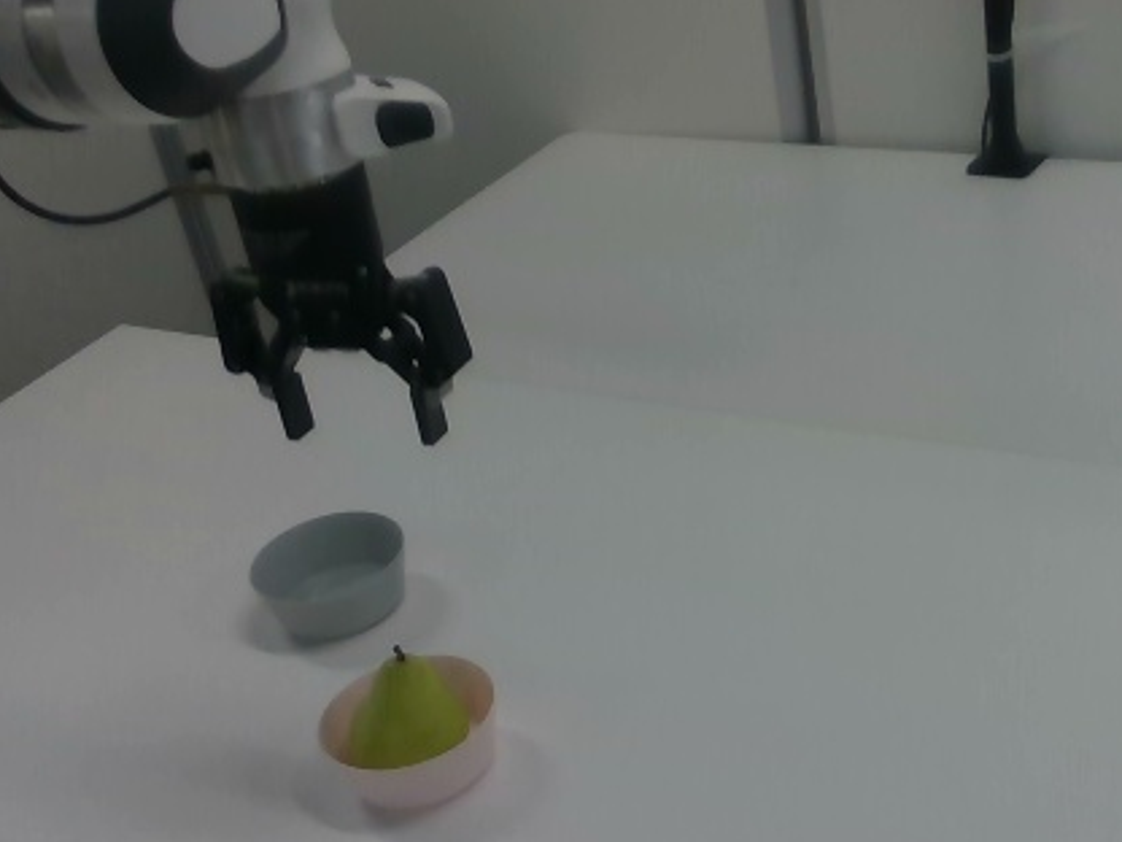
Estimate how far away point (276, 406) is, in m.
0.994
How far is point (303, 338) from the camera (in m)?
0.957
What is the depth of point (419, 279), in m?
0.921
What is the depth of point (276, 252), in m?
0.898
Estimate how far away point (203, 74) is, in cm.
77.3
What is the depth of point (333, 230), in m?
0.899
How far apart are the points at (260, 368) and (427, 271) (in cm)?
13.0
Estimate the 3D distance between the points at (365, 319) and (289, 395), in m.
0.089
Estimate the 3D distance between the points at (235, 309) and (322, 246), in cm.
9.4
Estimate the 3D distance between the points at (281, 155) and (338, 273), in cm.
7.4
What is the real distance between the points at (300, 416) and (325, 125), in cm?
20.4
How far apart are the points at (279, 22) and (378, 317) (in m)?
0.182
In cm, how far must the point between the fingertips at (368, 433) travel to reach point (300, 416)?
4.5
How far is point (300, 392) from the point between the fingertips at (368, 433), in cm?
5.0
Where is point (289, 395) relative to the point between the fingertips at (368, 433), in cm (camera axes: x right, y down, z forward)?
-4.6, -2.3, -0.3
